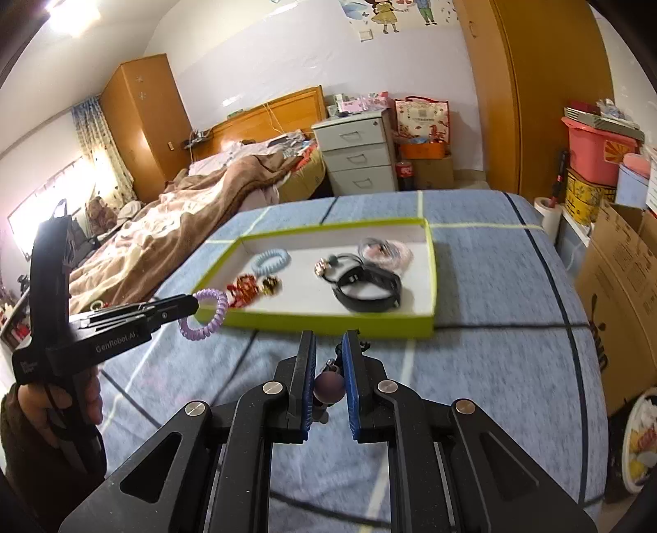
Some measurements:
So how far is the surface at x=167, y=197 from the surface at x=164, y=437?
196.3 centimetres.
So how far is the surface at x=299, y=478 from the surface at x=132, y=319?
15.4 centimetres.
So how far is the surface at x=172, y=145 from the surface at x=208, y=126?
39.4 centimetres.
